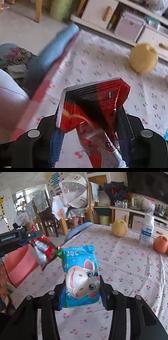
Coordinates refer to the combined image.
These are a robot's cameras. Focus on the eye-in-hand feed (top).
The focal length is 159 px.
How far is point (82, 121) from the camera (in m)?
0.100
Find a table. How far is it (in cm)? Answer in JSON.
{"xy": [158, 109], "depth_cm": 33.2}
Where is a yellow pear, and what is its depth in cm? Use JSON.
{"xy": [143, 58], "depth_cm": 38.8}
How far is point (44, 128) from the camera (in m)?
0.083
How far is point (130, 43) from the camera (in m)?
1.443
